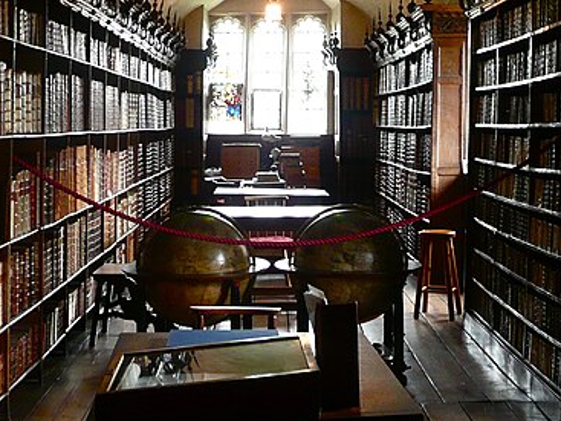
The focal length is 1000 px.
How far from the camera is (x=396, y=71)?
45.1ft

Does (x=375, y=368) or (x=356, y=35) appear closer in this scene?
(x=375, y=368)

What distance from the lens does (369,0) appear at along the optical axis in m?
15.7

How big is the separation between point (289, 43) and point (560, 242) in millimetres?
13090

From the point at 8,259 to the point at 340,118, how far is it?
38.9 ft

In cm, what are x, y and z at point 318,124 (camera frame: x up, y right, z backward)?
(157, 70, -1822)

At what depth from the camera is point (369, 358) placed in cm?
326

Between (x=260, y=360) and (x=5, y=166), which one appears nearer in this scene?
(x=260, y=360)

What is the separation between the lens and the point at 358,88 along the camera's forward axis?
55.0 ft

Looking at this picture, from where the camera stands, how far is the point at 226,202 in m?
12.3

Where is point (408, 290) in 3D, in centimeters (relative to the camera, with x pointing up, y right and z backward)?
(-83, 135, -1062)

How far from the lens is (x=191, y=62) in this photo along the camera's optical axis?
55.3 ft

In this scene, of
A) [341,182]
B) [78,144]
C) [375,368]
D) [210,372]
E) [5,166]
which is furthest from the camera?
[341,182]

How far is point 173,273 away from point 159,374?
2362 millimetres

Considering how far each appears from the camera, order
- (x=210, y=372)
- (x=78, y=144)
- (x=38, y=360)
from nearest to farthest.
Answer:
(x=210, y=372) → (x=38, y=360) → (x=78, y=144)

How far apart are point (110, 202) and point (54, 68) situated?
2.26m

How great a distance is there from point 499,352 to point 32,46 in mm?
3770

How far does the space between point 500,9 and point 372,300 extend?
2.93 meters

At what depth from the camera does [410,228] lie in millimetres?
11837

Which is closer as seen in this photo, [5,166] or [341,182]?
[5,166]

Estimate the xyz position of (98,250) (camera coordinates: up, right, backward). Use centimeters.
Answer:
(-32, -148, -819)

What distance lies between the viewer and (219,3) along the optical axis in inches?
706

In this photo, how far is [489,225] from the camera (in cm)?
741
